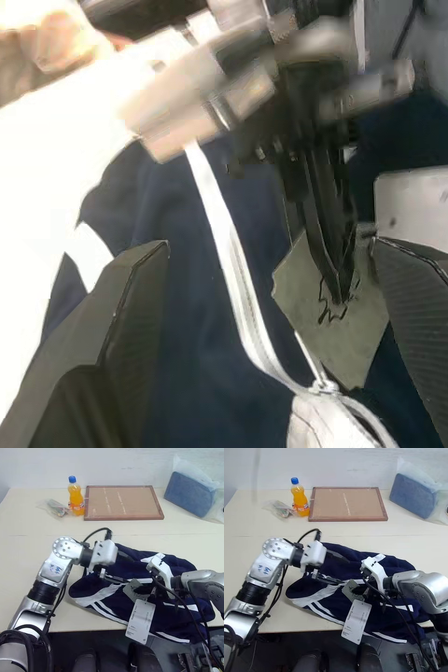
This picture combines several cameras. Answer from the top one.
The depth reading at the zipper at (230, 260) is 210mm.
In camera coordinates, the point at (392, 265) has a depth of 93mm.
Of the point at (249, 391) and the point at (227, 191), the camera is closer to the point at (249, 391).
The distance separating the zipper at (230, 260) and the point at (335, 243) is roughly 67mm.
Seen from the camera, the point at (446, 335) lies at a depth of 71mm.
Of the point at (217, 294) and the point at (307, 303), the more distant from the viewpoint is the point at (217, 294).
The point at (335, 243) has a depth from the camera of 163mm.
